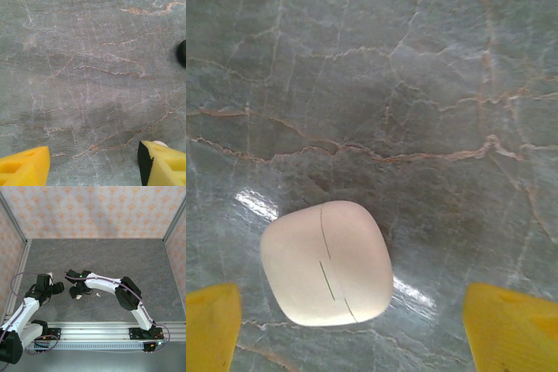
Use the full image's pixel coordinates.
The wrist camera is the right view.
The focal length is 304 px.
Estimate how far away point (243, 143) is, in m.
0.12
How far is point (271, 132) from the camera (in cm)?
11.4
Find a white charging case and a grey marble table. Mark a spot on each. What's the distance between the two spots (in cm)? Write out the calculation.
White charging case: at (326, 263), depth: about 10.1 cm
Grey marble table: at (409, 93), depth: about 10.5 cm
Difference in the image plane: about 6.5 cm
Depth difference = 10.5 - 10.1 = 0.4 cm
Distance = sqrt(difference in the image plane^2 + depth difference^2) = sqrt(6.5^2 + 0.4^2) = 6.5 cm
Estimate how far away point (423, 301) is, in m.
0.12
